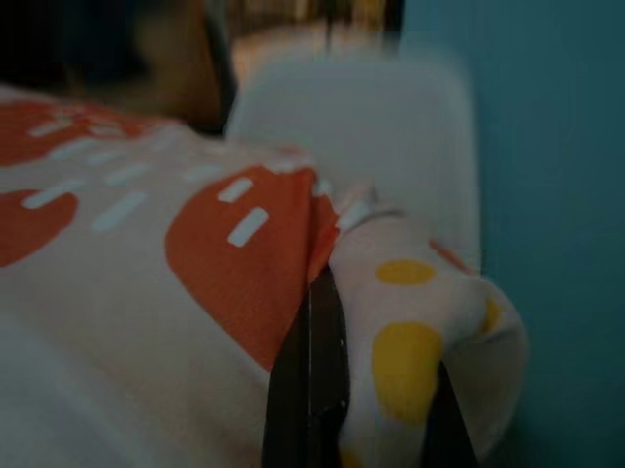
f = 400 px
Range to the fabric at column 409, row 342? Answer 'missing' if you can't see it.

The camera sees the fabric at column 409, row 342 at a depth of 6.2 cm.

